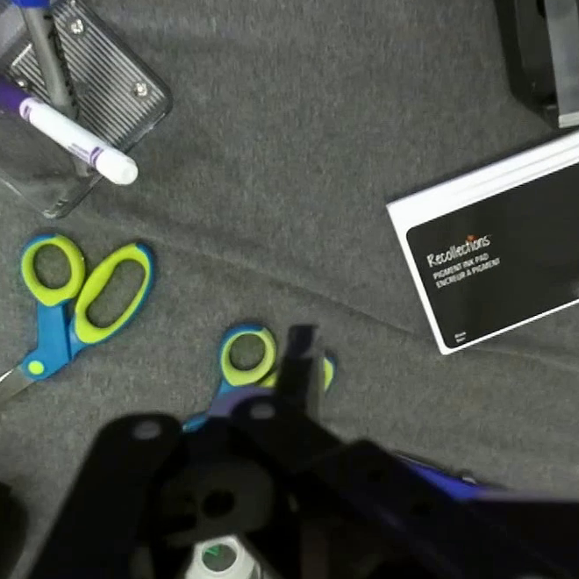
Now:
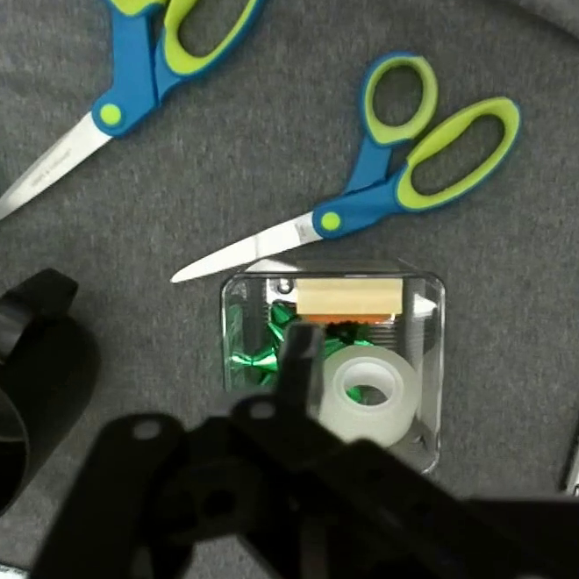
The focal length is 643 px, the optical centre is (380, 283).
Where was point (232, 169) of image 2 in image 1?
[126, 396]
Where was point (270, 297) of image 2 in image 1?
hidden
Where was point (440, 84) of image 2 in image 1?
[278, 344]
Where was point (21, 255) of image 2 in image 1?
out of view
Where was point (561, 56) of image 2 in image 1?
[366, 324]
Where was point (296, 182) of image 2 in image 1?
[175, 403]
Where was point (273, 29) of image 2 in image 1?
[156, 307]
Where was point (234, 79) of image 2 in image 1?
[128, 338]
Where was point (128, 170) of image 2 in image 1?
[50, 396]
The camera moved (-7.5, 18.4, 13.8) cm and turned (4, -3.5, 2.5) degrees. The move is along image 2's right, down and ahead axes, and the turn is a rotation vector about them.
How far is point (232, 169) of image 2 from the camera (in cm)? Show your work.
Match in image 1: (126, 396)
Lens distortion: small
With the camera's turn undone = (126, 396) rotated by (-4, 3.5, -2.5) degrees = (173, 450)
Shift in y = 450 - 169 = 281 px
Pixels from centre = 450 - 283 = 167 px
Depth = (focal length × move down - pixels from centre × move ahead) / shift = (643 × 18.4 - 167 × 13.8) / 281 = (11831.2 - 2304.6) / 281 = 9526.6 / 281 = 33.9 cm
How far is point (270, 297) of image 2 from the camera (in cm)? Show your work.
Match in image 1: hidden, so can't triangulate
Estimated depth ≈ 34.7 cm
